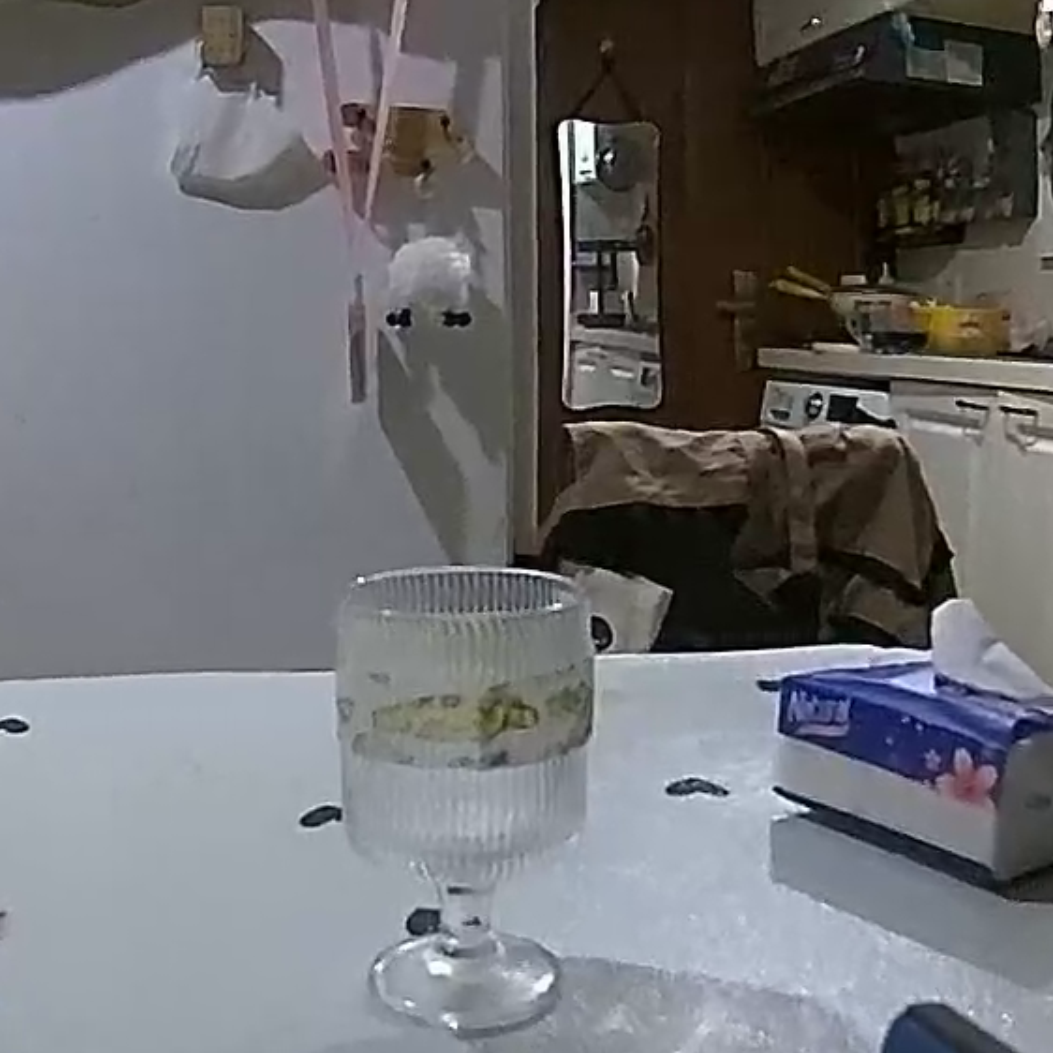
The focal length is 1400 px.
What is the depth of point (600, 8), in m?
3.433
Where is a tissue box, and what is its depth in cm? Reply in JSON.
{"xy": [990, 787], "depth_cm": 47.4}
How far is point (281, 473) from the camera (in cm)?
141.0
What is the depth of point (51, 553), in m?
1.391
